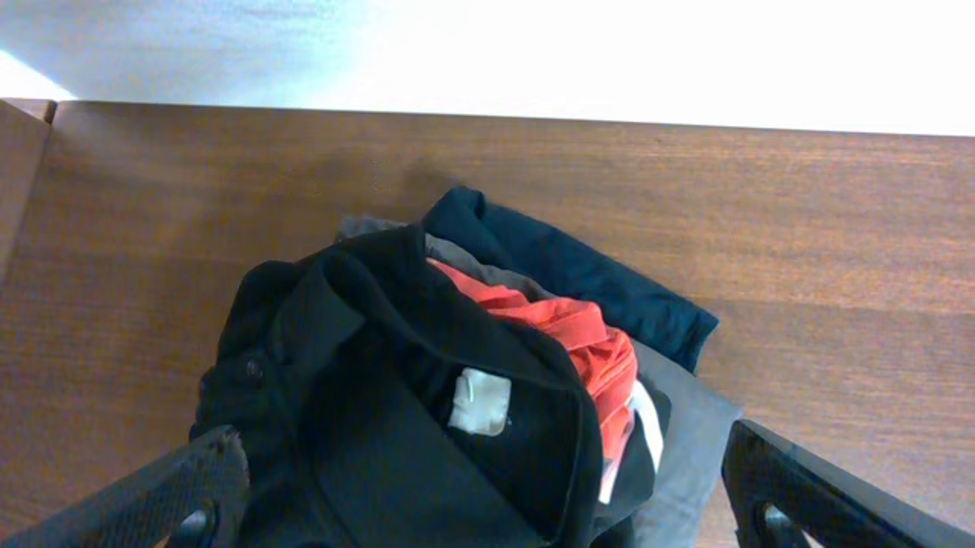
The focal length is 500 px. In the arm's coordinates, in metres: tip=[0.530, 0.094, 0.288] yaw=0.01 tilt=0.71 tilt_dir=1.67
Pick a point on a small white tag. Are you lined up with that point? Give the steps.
Small white tag: pixel (482, 393)
Spot straight below the gripper: (509, 420)
Offset right in the image: about -0.013 m
Offset up in the image: about 0.012 m
Image right, in the arm's axes = (cos(yaw), sin(yaw)) = (cos(0.01), sin(0.01)) = (1.000, 0.010)
Image up, in the arm's axes = (-sin(yaw), cos(yaw)) = (-0.010, 1.000)
Move = offset right * image right + offset up * image up = -0.013 * (1.000, 0.010) + 0.012 * (-0.010, 1.000) = (-0.013, 0.012) m
Goal = tip + move = (0.530, 0.094) + (-0.013, 0.012) = (0.517, 0.106) m
Distance to move = sqrt((-0.013)^2 + 0.012^2) = 0.018 m
Lined up (within 0.02 m)? 0.018 < 0.02, so yes
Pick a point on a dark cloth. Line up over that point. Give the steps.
Dark cloth: pixel (512, 242)
Spot straight below the gripper: (509, 420)
Offset right in the image: about -0.002 m
Offset up in the image: about 0.129 m
Image right, in the arm's axes = (cos(yaw), sin(yaw)) = (cos(0.01), sin(0.01)) = (1.000, 0.010)
Image up, in the arm's axes = (-sin(yaw), cos(yaw)) = (-0.010, 1.000)
Move = offset right * image right + offset up * image up = -0.002 * (1.000, 0.010) + 0.129 * (-0.010, 1.000) = (-0.003, 0.129) m
Goal = tip + move = (0.530, 0.094) + (-0.003, 0.129) = (0.527, 0.223) m
Distance to move = sqrt((-0.003)^2 + 0.129^2) = 0.129 m
Lined up before the move (within 0.02 m)? 0.129 >= 0.02, so no
